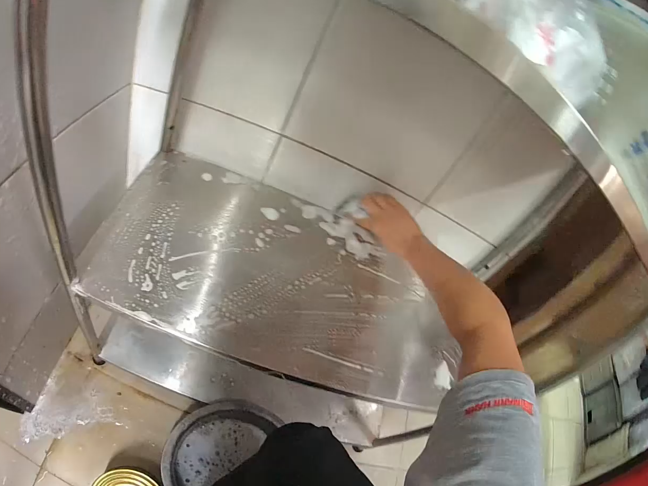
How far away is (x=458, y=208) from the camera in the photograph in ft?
2.023

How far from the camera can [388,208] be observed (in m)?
0.584

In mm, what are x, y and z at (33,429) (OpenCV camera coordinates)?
(-597, 434, 407)

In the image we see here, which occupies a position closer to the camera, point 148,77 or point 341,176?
point 148,77

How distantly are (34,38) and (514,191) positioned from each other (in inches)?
28.34

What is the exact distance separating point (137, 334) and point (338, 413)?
530 millimetres

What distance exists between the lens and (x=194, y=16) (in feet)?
1.180

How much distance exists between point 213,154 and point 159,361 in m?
0.464

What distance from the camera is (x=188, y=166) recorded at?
54.2cm

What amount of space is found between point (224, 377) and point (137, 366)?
0.663 feet

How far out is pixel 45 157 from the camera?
17.8cm

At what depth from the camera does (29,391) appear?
16.08 inches

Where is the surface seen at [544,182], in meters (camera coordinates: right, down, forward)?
(0.453, -0.112, 0.535)

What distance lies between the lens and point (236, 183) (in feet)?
1.902

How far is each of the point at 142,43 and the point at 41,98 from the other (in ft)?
1.214

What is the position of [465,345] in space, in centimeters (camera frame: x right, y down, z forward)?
(17.8, 11.9, 35.5)

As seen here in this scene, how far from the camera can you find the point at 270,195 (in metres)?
0.600

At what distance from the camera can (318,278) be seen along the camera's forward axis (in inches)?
20.84

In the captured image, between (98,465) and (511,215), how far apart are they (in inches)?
40.29
